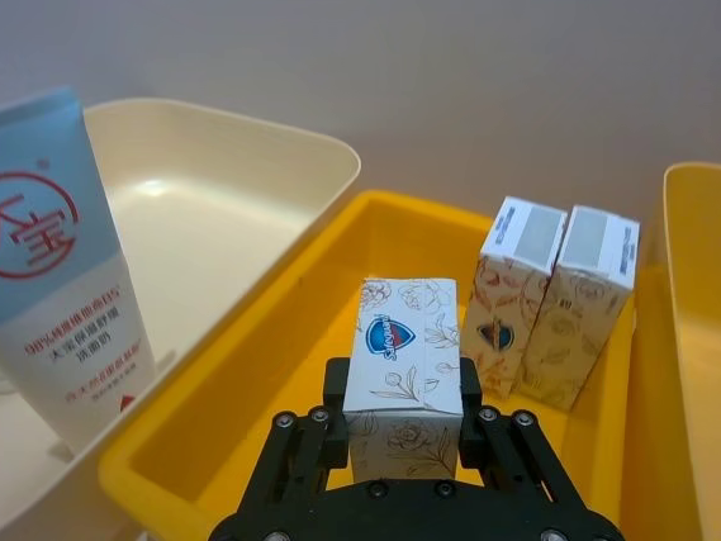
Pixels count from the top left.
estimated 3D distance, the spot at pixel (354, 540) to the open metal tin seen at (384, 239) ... Not in view.
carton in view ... Yes.
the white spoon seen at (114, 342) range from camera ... No white spoon in this image.
